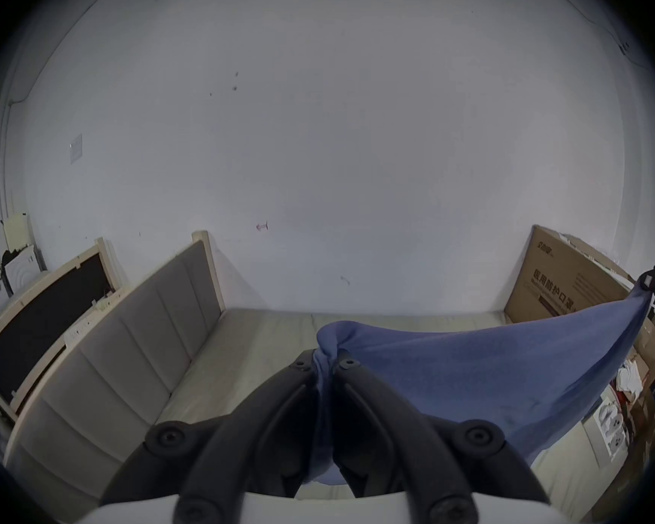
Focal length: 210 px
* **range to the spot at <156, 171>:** 70 centimeters
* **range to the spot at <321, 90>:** 58 centimeters
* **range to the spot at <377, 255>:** 84 centimeters
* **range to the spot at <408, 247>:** 82 centimeters
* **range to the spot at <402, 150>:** 66 centimeters
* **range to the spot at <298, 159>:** 69 centimeters
